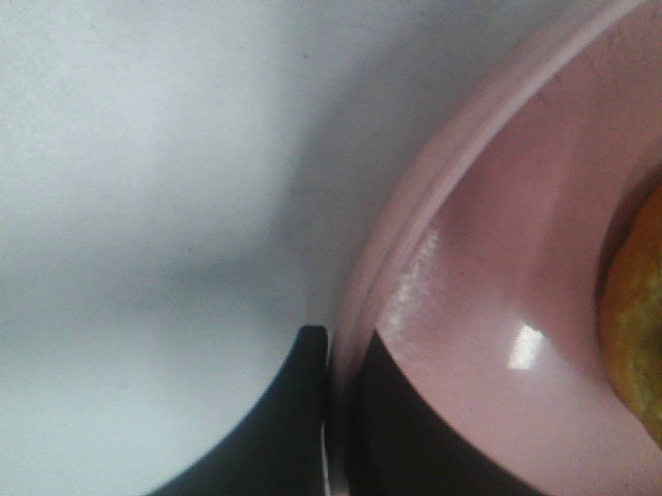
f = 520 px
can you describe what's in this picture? a close-up of dark gripper fingers at the rim of a pink plate or bowl on a pale surface, with a rounded orange-brown item partly in view on the right.
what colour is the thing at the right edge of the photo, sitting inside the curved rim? orange-brown
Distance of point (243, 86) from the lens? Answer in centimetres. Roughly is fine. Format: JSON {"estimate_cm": 11}
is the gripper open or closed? mostly closed, around the rim
